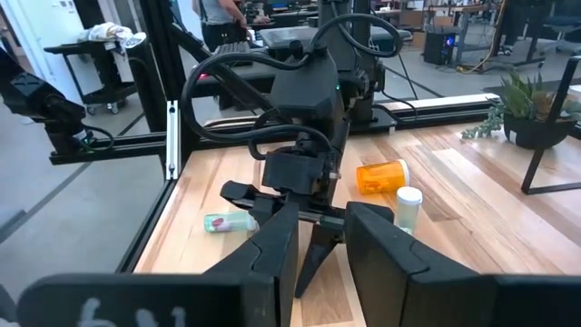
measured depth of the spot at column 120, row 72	367.0 cm
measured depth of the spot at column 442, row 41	433.5 cm
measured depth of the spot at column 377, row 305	7.5 cm
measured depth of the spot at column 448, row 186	43.4 cm
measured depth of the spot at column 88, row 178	233.5 cm
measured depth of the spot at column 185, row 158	57.2 cm
